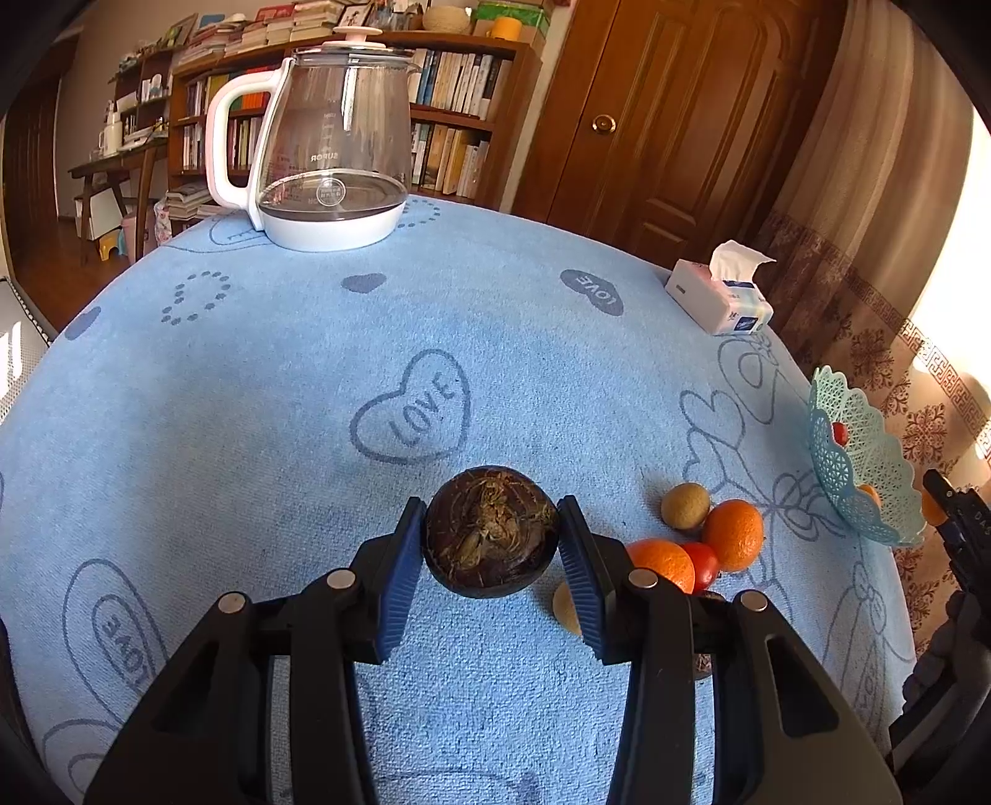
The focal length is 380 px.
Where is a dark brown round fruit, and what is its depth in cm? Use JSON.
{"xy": [490, 535], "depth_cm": 9.8}
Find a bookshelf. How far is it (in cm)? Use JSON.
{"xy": [490, 132], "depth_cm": 86.9}
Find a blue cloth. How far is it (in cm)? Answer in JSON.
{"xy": [246, 412], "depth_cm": 16.3}
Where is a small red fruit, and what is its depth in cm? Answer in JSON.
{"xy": [703, 557], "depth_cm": 15.1}
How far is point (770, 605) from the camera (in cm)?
5.8
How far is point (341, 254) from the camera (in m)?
0.28
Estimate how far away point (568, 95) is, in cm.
87.2
